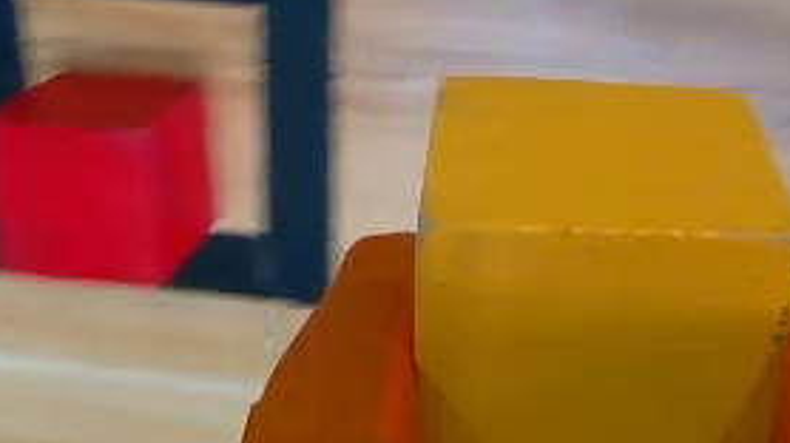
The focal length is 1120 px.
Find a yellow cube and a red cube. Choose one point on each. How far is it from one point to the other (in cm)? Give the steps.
Yellow cube: pixel (609, 228), depth ≈ 11.4 cm
Red cube: pixel (98, 186), depth ≈ 25.8 cm
Difference across the image ≈ 10.9 cm
Depth difference = 25.8 − 11.4 = 14.4 cm
Distance = √(difference across the image² + depth difference²) = √(10.9² + 14.4²) = 18.1 cm
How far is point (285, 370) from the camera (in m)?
0.12
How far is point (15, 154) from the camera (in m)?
0.26
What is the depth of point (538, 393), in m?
0.12
